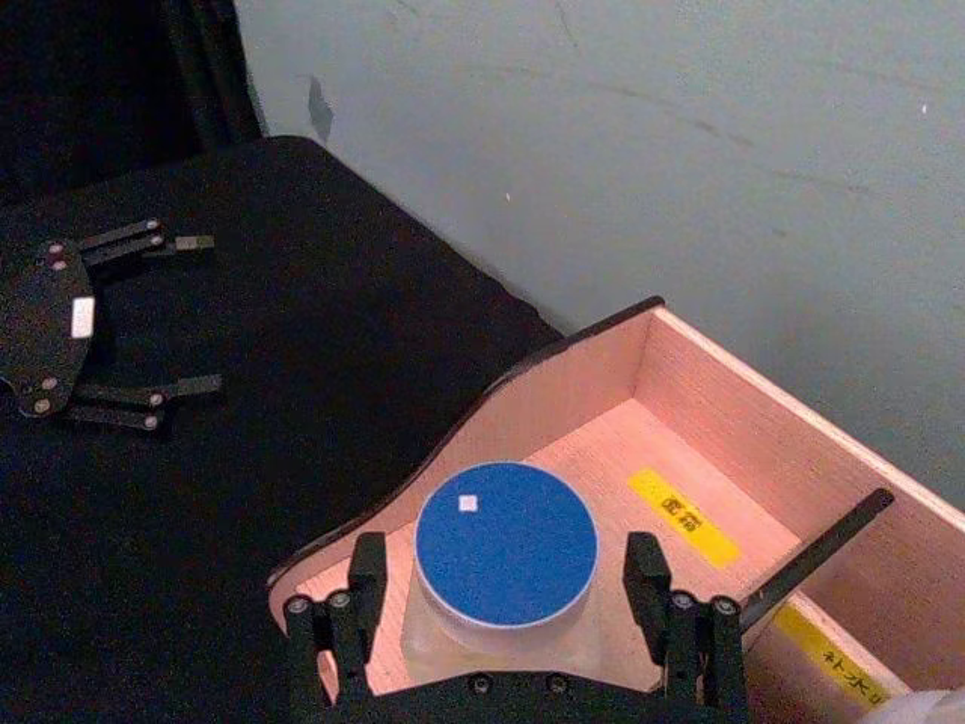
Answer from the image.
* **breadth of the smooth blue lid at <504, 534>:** 0.04 metres
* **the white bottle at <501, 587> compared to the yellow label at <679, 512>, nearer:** the white bottle
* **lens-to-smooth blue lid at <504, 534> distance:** 0.15 metres
